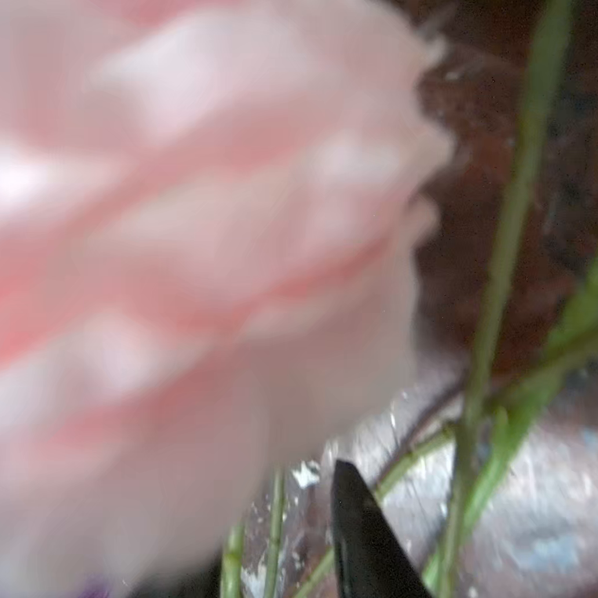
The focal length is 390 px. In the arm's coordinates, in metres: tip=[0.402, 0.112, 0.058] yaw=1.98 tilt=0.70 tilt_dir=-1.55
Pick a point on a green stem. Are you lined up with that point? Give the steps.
Green stem: pixel (274, 558)
Going straight down, the gripper lands at: (354, 391)
Offset right in the picture ≈ -0.035 m
Offset up in the picture ≈ -0.088 m
Picture right, in the arm's axes = (cos(yaw), sin(yaw)) = (cos(1.98), sin(1.98)) = (-0.398, 0.917)
Picture up, in the arm's axes = (-sin(yaw), cos(yaw)) = (-0.917, -0.398)
Move = offset right × picture right + offset up × picture up = -0.035 × (-0.398, 0.917) + (-0.088) × (-0.917, -0.398) = (0.095, 0.003) m
Target = tip + move = (0.402, 0.112) + (0.095, 0.003) = (0.497, 0.115) m
Length of the move = √(0.095² + 0.003²) = 0.095 m
Lined up (within 0.02 m)? 0.095 ≥ 0.02, so no
